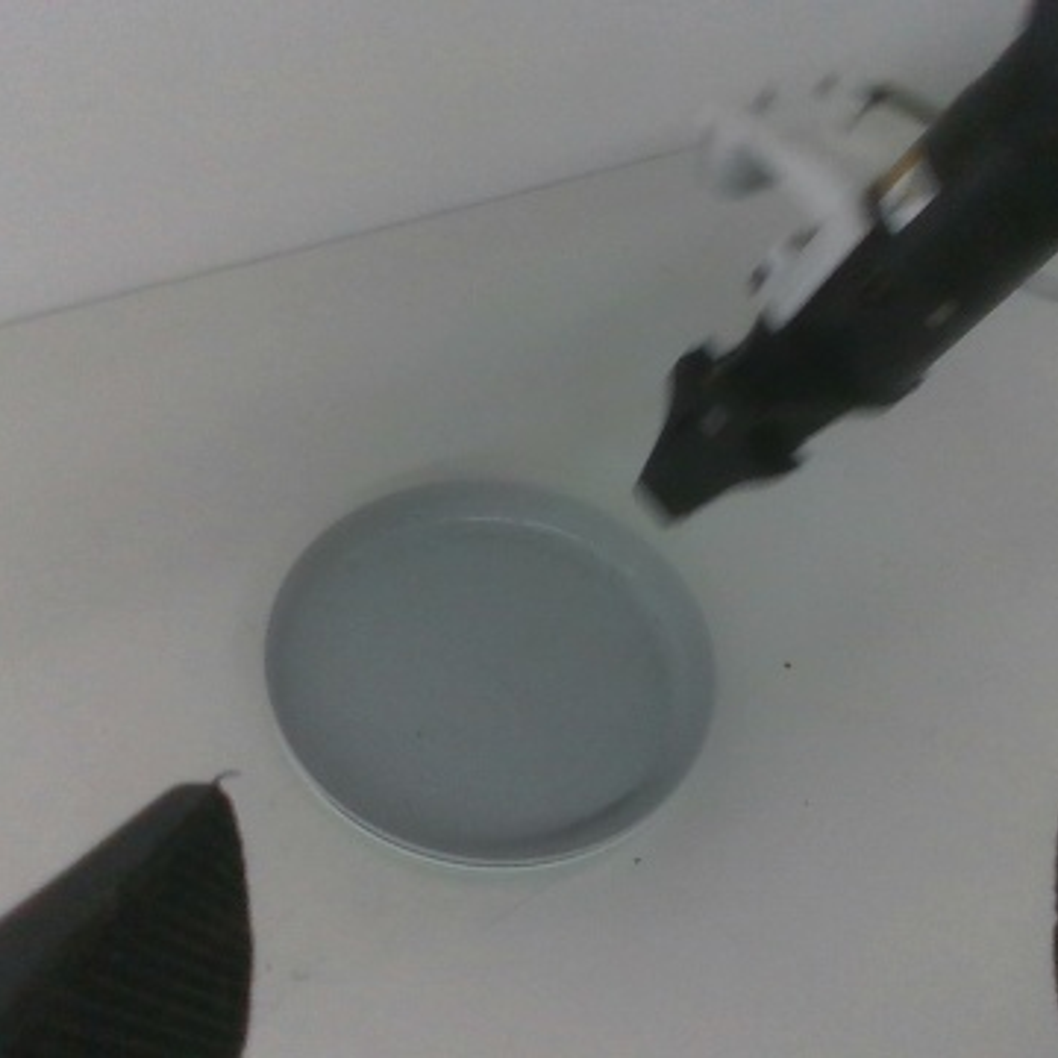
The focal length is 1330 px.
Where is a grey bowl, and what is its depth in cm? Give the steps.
Pixel: (486, 630)
Endpoints: (268, 673), (712, 673)
Apparent size = 712 - 268 = 444 px
True size ~ 19.0 cm
Depth = focal length * true size / apparent size = 1330 * 19.0 / 444 = 56.9 cm
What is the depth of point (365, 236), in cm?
77.2
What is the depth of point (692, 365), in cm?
48.0
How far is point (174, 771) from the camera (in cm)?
52.8
